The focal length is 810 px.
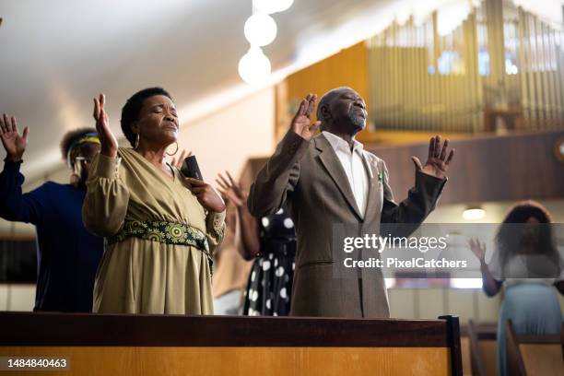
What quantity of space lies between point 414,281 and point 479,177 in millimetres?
1265

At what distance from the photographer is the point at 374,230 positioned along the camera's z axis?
8.23ft

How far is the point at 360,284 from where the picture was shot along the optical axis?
243 cm

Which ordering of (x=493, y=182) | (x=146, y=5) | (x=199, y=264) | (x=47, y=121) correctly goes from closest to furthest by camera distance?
1. (x=199, y=264)
2. (x=146, y=5)
3. (x=47, y=121)
4. (x=493, y=182)

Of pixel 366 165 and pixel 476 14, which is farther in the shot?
pixel 476 14

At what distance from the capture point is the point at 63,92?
4.71m

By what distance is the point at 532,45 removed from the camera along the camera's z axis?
8000 mm

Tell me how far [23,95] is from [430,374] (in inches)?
123

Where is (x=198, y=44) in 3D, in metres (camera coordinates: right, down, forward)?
(-0.54, -0.92, 5.25)

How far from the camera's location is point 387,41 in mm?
8414

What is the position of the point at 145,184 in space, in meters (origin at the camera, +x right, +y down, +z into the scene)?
(-0.38, -0.01, 2.28)

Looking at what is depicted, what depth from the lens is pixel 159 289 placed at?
7.23ft

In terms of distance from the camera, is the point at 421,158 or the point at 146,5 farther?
the point at 421,158

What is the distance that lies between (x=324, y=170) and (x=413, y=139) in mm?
5606

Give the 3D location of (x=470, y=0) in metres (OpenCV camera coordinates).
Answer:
(1.95, -1.94, 8.43)

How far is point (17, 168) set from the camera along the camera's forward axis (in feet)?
8.34

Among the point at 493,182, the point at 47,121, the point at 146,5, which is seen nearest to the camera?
the point at 146,5

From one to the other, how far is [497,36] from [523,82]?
1.84 feet

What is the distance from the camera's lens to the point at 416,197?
258 cm

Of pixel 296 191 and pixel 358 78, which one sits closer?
pixel 296 191

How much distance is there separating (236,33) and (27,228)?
328 cm

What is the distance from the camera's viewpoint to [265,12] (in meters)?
5.12

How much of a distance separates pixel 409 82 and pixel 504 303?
4079 millimetres
